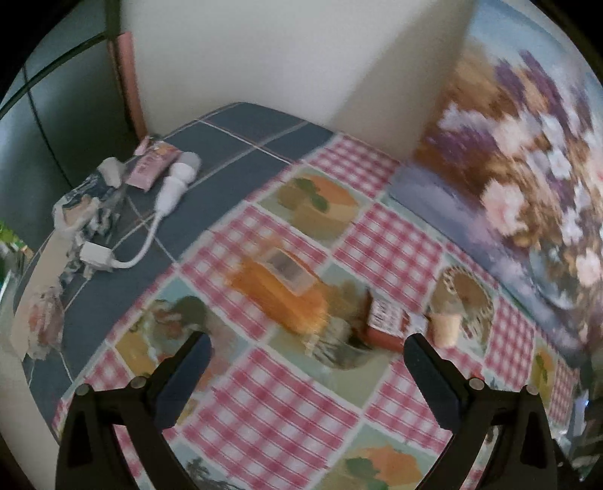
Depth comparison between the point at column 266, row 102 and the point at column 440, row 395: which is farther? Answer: the point at column 266, row 102
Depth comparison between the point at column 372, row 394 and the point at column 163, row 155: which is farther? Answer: the point at column 163, row 155
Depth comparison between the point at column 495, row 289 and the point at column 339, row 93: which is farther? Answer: the point at column 339, row 93
